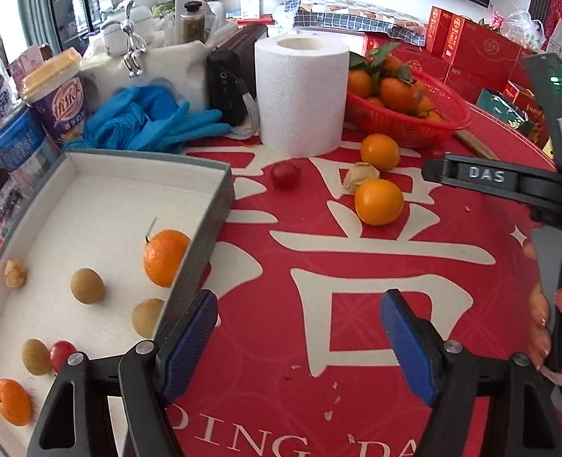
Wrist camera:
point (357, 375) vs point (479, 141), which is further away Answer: Point (479, 141)
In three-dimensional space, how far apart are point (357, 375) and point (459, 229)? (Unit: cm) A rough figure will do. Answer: Approx. 15 cm
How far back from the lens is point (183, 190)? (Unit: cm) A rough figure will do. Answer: Approx. 21 cm
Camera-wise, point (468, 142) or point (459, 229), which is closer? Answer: Point (459, 229)
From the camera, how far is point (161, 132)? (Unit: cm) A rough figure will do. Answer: Approx. 22 cm
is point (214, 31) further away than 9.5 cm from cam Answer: Yep
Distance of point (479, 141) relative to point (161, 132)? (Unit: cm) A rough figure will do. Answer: Approx. 37 cm
